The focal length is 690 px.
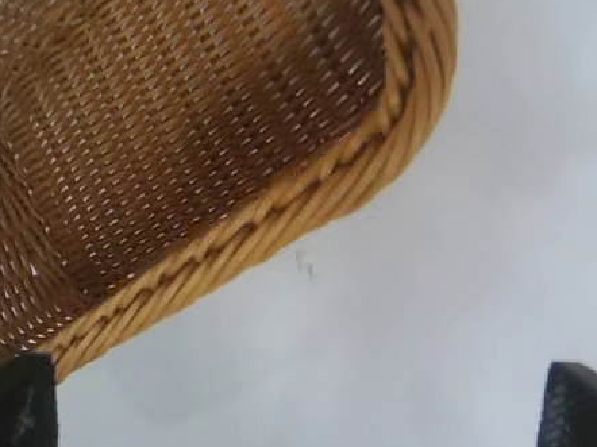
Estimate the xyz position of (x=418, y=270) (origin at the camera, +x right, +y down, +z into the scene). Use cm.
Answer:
(5.1, 2.0, 29.7)

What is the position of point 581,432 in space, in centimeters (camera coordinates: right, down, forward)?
(4.4, 3.2, 10.7)

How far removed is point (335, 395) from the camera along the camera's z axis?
0.324 metres

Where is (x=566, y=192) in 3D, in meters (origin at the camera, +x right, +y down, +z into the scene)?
(0.101, -0.012, 0.263)

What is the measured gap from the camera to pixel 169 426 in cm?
38.3

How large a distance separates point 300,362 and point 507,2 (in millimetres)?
184

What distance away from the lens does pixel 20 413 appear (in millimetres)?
106

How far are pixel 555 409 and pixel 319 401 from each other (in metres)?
0.221

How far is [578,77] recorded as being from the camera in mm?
259

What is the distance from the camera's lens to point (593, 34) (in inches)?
10.07

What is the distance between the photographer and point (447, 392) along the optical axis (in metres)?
0.293

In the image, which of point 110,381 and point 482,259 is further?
point 110,381

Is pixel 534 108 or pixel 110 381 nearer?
pixel 534 108

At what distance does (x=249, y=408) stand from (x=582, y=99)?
0.700ft

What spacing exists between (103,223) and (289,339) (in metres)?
0.113

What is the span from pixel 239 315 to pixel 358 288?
71mm

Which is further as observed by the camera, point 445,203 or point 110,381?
point 110,381

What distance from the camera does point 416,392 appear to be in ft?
0.986

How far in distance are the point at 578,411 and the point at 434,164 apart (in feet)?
0.630

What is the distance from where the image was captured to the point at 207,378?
36.7cm

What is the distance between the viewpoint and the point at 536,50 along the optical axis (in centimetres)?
26.7
